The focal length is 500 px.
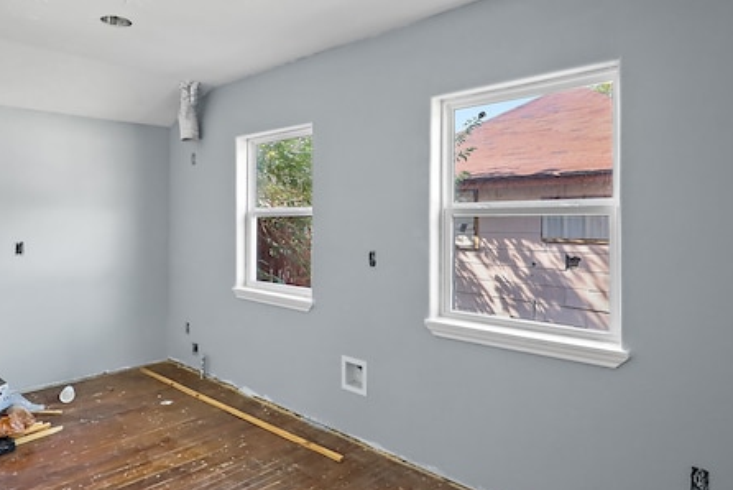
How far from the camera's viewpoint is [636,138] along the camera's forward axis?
7.20 feet

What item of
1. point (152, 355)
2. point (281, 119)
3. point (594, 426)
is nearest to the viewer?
point (594, 426)

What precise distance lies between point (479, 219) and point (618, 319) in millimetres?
830

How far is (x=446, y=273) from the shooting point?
2901mm

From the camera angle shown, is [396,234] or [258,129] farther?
[258,129]

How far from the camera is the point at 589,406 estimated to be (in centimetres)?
233

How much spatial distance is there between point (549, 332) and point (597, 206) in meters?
0.64

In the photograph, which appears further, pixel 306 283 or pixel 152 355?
pixel 152 355

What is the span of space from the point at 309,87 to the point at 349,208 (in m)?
0.93

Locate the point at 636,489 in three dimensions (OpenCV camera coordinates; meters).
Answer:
(1.11, 1.01, 2.21)

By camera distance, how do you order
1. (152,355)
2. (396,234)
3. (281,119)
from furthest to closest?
(152,355) > (281,119) > (396,234)

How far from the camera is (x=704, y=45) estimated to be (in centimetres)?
203

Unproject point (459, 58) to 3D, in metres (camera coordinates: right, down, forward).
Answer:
(0.48, -1.00, 2.71)

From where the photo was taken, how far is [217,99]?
4.18 metres

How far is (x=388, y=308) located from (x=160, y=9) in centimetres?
213

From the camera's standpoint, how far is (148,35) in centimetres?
300

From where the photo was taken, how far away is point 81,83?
12.0 ft

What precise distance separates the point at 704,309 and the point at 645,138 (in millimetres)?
713

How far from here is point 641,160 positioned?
2.19m

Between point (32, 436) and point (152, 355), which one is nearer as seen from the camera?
point (32, 436)

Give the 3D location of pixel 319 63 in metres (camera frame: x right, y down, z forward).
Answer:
(-0.33, -1.24, 3.38)

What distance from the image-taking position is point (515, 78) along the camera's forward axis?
251cm

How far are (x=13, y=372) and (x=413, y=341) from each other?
3.30 metres
